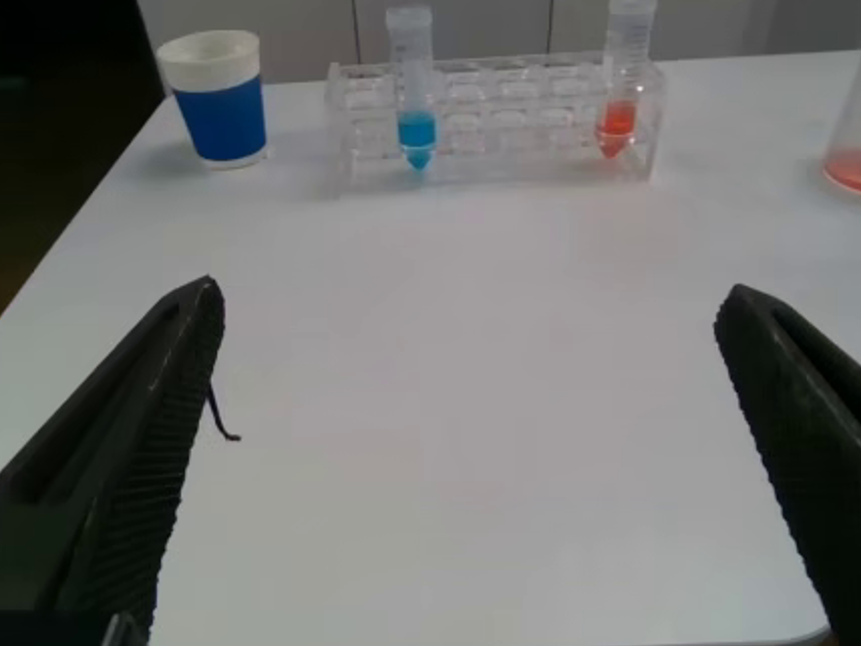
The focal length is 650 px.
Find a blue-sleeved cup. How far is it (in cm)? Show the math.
Pixel: (222, 57)
Endpoints: (207, 33), (216, 168)
Apparent size = sqrt((216 - 207)^2 + (168 - 33)^2) = 135 px
Physical size: about 10.7 cm
Distance from the camera = focal length * physical size / apparent size = 650 * 10.7 / 135 = 51.5 cm
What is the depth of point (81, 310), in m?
0.405
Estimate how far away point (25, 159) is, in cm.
235.2
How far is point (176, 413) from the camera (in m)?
0.093
